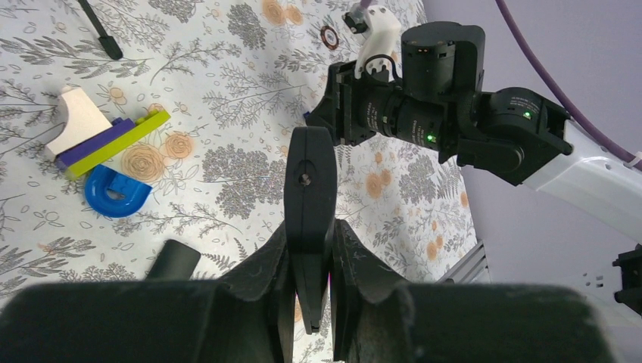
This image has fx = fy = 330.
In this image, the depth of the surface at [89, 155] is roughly 26.3 centimetres.
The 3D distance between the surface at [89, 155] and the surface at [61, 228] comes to 6.7 centimetres.
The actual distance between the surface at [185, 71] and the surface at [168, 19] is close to 5.9 centimetres.
